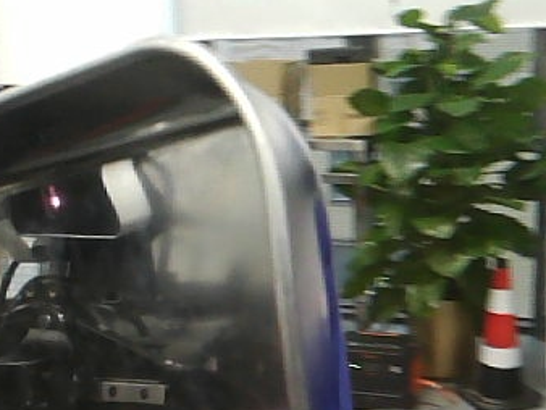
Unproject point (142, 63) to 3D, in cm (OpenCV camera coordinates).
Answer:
(-2.5, -2.7, 15.7)

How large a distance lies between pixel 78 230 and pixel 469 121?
2508 millimetres

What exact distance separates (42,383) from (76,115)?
80 millimetres

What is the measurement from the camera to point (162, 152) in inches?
7.22

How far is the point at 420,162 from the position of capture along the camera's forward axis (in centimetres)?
261.0

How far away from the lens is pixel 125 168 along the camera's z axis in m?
0.192

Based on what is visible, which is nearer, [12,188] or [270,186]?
[270,186]

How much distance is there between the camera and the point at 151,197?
186 millimetres

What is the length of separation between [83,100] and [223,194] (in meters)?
0.037

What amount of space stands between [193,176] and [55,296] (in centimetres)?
6.1

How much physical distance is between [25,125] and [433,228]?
248.2cm

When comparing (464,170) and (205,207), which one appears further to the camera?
(464,170)

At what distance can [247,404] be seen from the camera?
0.167 m

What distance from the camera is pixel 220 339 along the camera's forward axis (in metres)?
0.174

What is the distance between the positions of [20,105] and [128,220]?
35 mm

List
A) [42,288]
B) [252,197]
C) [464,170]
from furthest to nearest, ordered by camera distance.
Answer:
[464,170], [42,288], [252,197]

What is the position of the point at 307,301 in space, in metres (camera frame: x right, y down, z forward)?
(0.005, 0.015, 0.120)

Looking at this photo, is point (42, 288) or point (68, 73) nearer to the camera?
point (68, 73)

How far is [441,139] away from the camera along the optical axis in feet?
8.611

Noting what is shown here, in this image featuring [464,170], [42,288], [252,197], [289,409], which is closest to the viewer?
[289,409]

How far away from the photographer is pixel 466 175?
2.558 m

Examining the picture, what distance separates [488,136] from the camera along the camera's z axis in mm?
2549

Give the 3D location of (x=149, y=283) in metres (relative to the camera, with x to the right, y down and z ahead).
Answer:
(-0.029, 0.018, 0.186)
